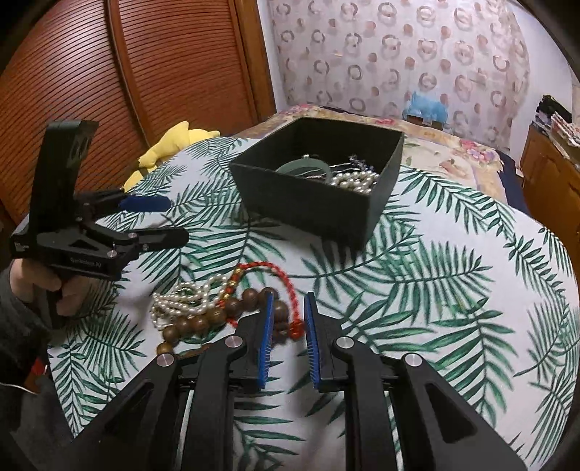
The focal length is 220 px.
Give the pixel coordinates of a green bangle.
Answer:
(301, 167)

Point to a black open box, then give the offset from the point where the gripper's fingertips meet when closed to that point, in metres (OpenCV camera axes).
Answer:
[308, 203], offset (0.013, -0.067, 0.033)

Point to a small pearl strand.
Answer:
[181,299]

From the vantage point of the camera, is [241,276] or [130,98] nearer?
[241,276]

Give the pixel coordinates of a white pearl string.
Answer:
(357, 181)

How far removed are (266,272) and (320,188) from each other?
0.245ft

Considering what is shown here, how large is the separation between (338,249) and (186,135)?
2.228 ft

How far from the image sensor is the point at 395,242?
0.17m

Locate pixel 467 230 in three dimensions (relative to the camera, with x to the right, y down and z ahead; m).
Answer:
(0.169, -0.013, 0.162)

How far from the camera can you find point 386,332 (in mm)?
125

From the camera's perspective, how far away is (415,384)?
0.05 meters

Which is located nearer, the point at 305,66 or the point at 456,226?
the point at 456,226

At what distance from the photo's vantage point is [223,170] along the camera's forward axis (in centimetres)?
29.6

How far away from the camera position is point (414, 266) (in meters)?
0.15

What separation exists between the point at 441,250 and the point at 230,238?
0.615ft

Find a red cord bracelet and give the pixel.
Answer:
(279,274)

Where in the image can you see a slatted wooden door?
(109, 73)

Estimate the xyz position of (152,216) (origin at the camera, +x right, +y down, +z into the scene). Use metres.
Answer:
(-0.179, -0.037, 0.254)

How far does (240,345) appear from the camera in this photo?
0.08m

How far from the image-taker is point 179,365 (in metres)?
0.07

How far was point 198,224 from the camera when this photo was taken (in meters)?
0.23

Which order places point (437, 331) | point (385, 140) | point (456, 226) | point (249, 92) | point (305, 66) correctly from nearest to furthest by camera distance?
point (437, 331), point (456, 226), point (385, 140), point (249, 92), point (305, 66)

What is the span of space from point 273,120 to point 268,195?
120.9 cm
